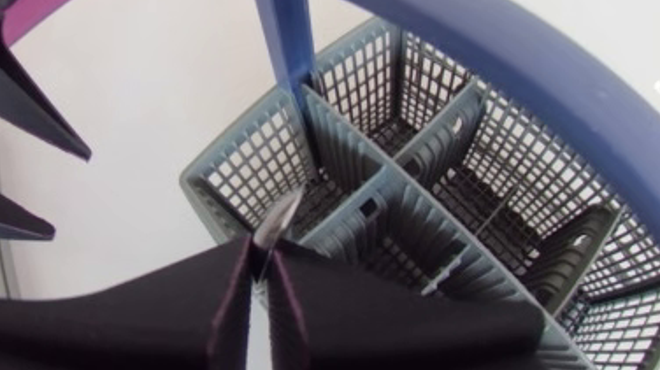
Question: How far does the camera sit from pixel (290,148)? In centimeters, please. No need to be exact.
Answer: Around 23 centimeters.

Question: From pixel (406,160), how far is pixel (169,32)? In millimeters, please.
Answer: Around 312 millimeters.

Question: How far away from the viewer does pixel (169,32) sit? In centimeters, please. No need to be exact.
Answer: Around 37 centimeters.

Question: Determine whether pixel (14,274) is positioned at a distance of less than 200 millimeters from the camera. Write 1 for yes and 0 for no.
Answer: 0

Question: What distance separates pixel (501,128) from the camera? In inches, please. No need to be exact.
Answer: Around 8 inches.

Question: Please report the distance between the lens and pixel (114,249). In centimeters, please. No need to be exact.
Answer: Around 29 centimeters.

